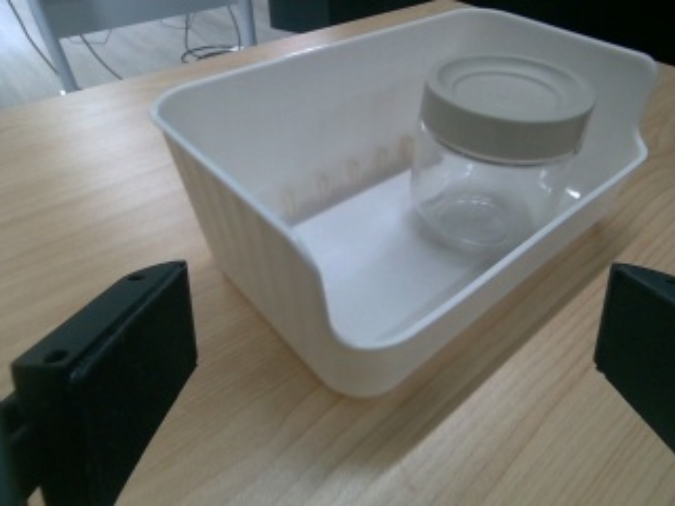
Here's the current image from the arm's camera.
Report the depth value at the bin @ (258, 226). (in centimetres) roughly 15.3 centimetres
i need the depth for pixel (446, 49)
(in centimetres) roughly 29.9 centimetres
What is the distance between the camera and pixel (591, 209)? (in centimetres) roughly 22.4 centimetres
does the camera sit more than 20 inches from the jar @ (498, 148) no
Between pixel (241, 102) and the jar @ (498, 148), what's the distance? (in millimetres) roughly 123 millimetres
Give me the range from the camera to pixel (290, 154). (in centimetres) roughly 25.9 centimetres
